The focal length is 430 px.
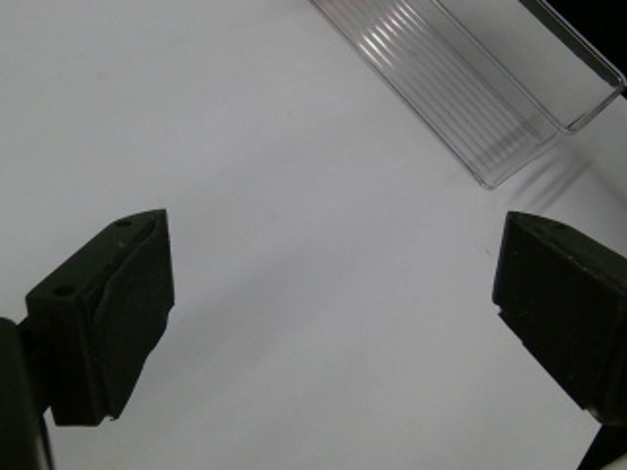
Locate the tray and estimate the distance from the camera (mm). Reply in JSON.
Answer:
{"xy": [482, 89], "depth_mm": 367}

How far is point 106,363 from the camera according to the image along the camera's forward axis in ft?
0.233

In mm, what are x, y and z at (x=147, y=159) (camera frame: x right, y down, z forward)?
(-97, -44, 246)

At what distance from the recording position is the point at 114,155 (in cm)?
24.1

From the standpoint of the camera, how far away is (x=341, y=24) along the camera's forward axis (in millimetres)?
348

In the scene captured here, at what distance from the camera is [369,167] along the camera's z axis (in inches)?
11.56

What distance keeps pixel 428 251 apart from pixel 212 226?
0.138 meters

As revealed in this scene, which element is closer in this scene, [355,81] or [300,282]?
[300,282]

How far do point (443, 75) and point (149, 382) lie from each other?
319 mm

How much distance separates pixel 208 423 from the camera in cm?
19.8

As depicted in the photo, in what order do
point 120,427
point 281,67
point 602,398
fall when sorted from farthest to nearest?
point 281,67, point 120,427, point 602,398

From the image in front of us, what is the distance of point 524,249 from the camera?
3.60 inches

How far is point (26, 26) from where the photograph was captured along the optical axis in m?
0.259

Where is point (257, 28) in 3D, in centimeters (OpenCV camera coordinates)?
(-4.2, -15.6, 31.9)

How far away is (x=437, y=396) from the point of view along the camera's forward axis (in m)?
0.238

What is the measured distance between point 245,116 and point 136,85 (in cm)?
7.1

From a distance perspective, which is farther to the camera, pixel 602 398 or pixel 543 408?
pixel 543 408
